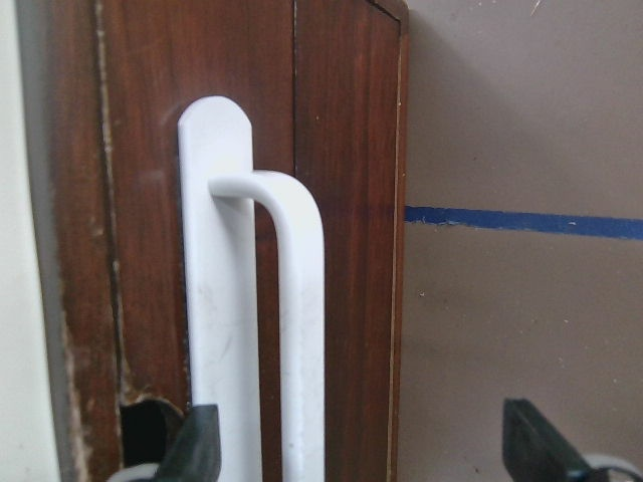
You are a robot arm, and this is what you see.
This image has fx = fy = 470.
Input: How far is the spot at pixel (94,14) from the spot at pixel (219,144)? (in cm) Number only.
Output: 4.4
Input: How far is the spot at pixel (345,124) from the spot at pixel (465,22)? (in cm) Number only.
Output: 10.1
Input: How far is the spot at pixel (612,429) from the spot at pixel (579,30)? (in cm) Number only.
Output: 20.0
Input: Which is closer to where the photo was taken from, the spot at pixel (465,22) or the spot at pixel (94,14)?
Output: spot at pixel (94,14)
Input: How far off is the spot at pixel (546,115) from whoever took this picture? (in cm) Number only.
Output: 23.5
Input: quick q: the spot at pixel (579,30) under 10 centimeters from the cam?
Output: No
